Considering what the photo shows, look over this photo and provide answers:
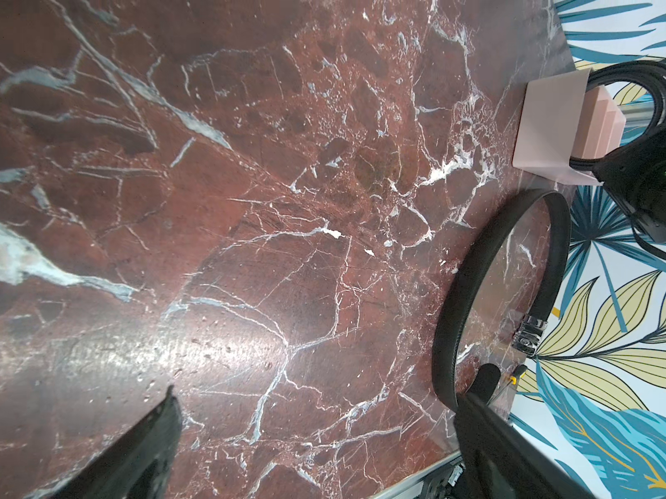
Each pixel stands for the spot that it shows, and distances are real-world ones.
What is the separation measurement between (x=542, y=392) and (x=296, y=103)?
2.807 feet

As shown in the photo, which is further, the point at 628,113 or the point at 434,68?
the point at 628,113

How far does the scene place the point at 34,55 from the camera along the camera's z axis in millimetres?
120

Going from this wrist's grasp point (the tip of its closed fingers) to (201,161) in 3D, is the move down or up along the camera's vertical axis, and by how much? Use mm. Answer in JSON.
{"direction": "up", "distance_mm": 102}

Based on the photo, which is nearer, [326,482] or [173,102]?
[173,102]

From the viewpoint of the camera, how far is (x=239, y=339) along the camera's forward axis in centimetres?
21.2

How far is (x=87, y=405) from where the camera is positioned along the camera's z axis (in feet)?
0.516

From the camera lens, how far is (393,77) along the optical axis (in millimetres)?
261

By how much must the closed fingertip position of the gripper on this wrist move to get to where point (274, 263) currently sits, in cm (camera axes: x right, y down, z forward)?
(-4.2, -4.0, 12.4)

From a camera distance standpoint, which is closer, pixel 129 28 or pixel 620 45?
pixel 129 28

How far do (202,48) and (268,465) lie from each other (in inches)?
12.27

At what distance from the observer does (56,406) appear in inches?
5.84

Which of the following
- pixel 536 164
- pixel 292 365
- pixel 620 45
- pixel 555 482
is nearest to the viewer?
pixel 555 482

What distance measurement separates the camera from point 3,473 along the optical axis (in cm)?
13.9

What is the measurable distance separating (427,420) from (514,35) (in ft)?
1.716

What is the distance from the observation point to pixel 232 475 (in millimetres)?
232

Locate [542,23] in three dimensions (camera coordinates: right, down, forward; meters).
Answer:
(0.305, -0.310, 0.424)

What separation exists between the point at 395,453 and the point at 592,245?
2.166 feet

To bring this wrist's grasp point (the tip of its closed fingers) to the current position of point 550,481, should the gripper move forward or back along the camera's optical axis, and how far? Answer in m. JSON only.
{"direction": "back", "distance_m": 0.032}

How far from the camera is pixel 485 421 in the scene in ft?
0.269

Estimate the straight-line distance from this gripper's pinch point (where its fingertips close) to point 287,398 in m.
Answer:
0.180

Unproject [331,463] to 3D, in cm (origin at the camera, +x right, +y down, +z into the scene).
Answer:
(-0.2, 22.3, 31.2)

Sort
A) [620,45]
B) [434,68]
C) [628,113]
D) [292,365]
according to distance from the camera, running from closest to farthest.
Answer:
[292,365] < [434,68] < [620,45] < [628,113]

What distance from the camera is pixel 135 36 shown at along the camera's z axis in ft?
0.463

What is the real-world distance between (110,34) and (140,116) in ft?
0.118

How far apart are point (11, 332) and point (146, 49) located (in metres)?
0.152

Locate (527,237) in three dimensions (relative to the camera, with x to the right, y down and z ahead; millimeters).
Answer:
(370, -21, 555)
